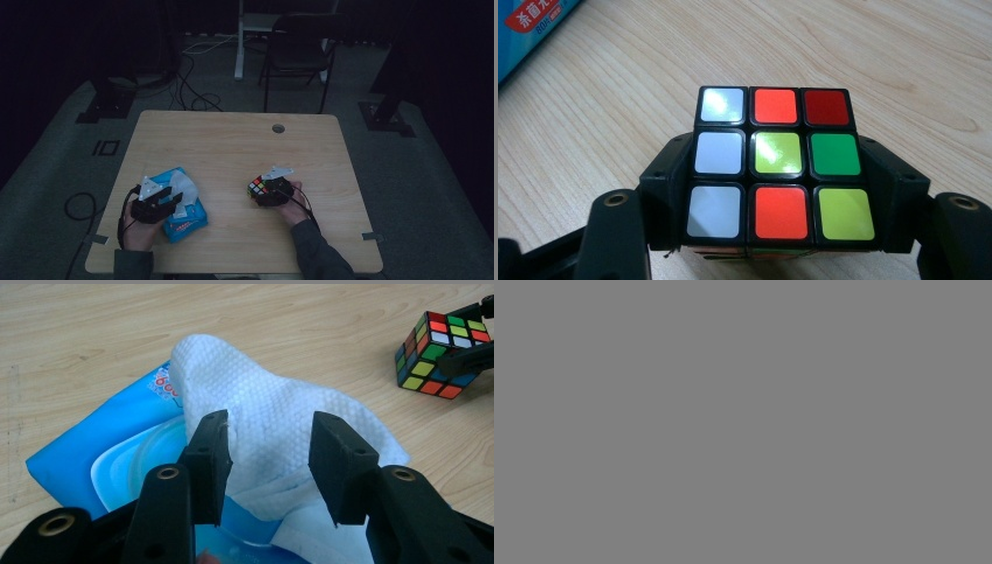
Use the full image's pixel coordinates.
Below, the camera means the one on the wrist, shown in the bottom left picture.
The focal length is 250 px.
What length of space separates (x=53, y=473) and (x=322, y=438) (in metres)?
0.127

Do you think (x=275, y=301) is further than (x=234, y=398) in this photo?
Yes

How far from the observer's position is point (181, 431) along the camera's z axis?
5.33 inches

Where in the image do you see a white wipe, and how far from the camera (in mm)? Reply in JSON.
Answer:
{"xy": [262, 394], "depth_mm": 124}

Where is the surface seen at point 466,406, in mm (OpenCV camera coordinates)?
(225, -18, 255)

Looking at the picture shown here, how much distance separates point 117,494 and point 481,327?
332 mm

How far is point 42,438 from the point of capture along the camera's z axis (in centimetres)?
20.6

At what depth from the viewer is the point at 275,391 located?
0.126m

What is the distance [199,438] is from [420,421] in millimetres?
240

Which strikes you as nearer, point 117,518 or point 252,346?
point 117,518

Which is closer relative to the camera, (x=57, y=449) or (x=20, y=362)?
(x=57, y=449)

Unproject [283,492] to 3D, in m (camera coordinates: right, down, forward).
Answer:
(0.017, 0.030, 0.110)

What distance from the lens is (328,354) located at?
29.0 cm

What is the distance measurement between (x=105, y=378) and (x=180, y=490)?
0.752 ft

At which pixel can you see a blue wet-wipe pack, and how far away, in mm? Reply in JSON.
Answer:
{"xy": [75, 454], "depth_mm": 128}

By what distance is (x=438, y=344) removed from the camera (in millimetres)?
222

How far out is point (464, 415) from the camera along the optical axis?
0.809 ft

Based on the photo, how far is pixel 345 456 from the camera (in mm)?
75

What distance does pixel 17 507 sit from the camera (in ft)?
0.569
